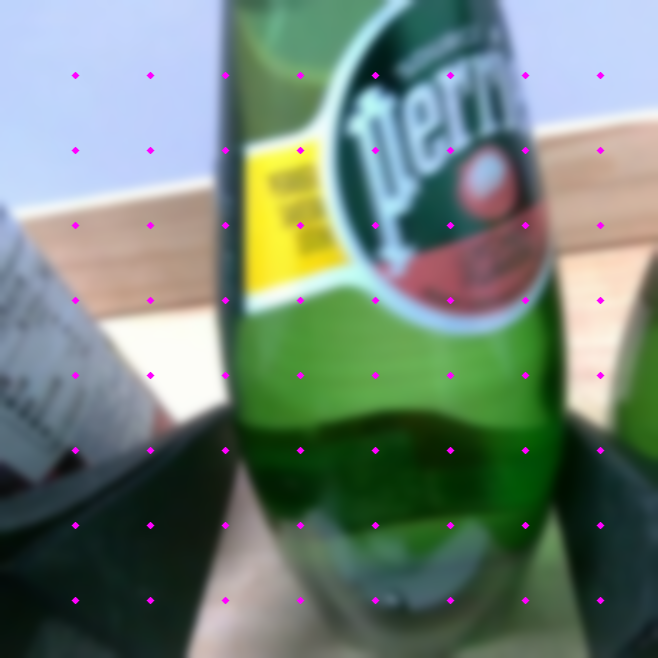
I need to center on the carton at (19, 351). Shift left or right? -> left
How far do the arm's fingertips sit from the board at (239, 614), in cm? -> about 7.1 centimetres
